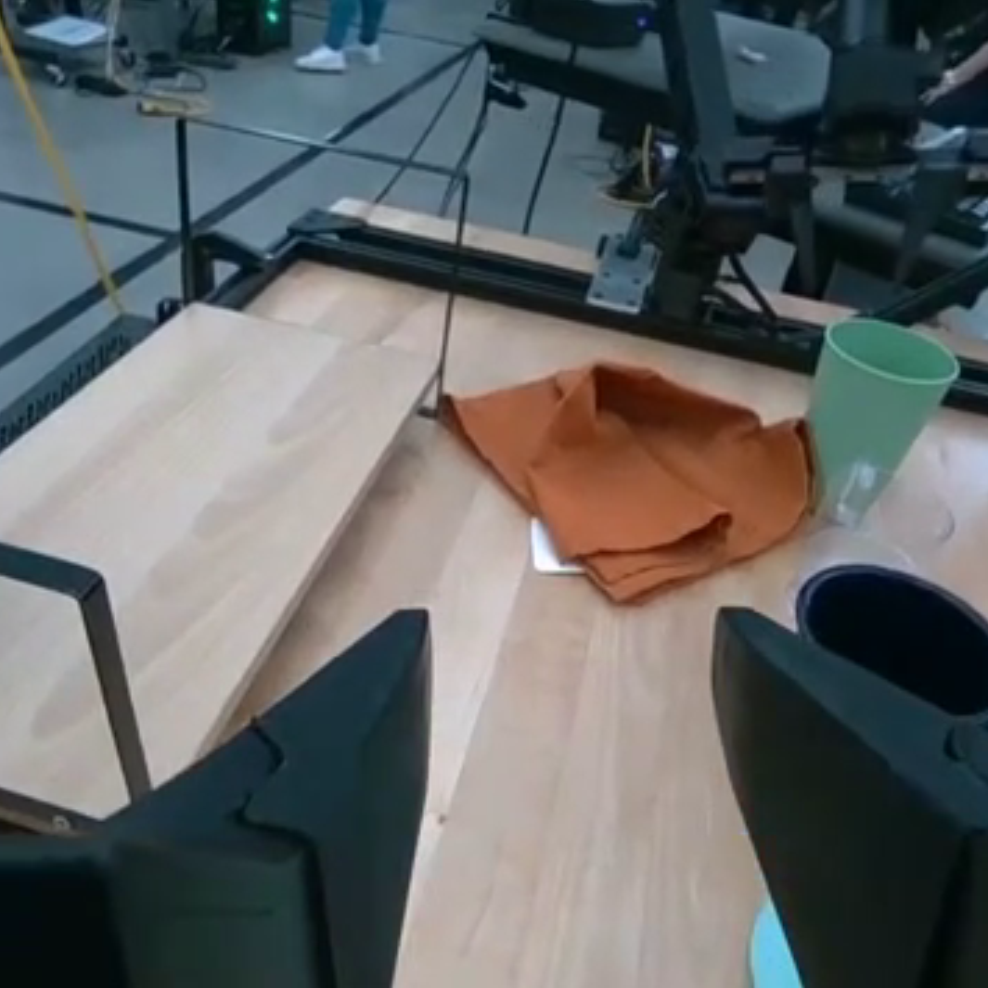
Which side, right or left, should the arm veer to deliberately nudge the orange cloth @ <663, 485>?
right
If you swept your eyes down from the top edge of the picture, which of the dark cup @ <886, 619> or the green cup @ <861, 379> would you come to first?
the green cup
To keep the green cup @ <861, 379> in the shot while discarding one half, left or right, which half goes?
left
